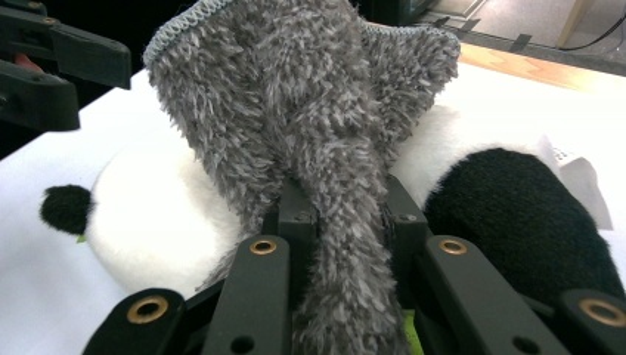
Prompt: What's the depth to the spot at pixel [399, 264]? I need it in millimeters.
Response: 77

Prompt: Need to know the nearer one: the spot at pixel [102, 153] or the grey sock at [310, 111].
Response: grey sock at [310, 111]

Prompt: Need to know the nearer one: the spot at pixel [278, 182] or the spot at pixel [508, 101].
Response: spot at pixel [278, 182]

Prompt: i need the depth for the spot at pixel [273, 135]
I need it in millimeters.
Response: 92

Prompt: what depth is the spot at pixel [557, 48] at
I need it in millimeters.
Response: 1267

